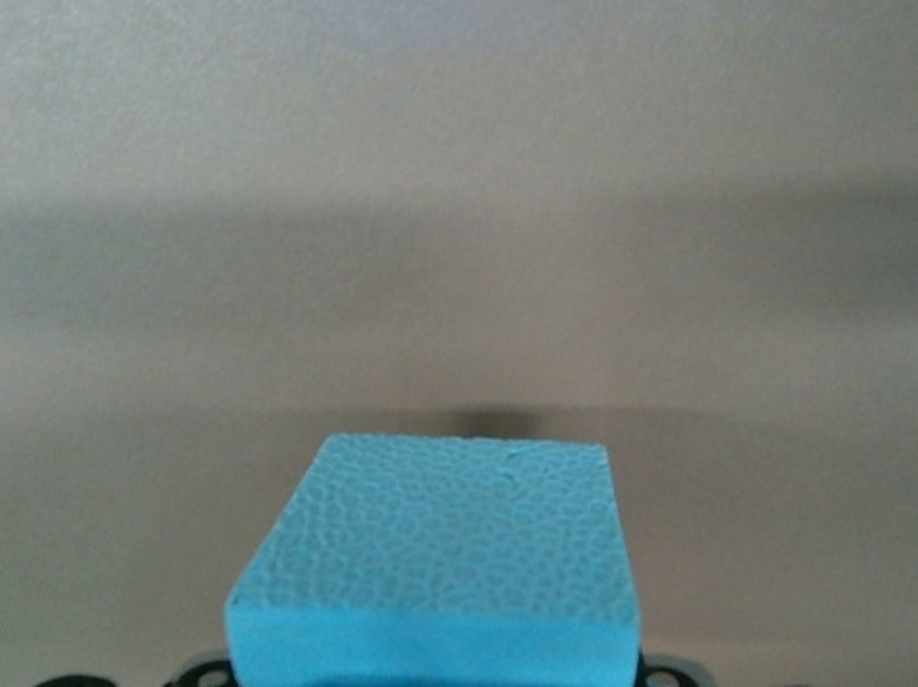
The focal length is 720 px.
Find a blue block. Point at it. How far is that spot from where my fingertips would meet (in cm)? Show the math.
Where the fingertips would meet: pixel (459, 636), depth ≈ 16.4 cm
Blue block: pixel (431, 570), depth ≈ 11.2 cm
Forward = object depth - fingertip depth = 11.2 - 16.4 = -5.2 cm
Right of the fingertips ≈ -0.1 cm
Down from the fingertips ≈ -3.0 cm
Straight-line distance = √(forward² + right² + down²) = √((-5.2)² + (-0.1)² + (-3.0)²) = 6.0 cm
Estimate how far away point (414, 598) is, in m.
0.105
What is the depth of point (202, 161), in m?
0.169
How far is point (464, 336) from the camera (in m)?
0.182
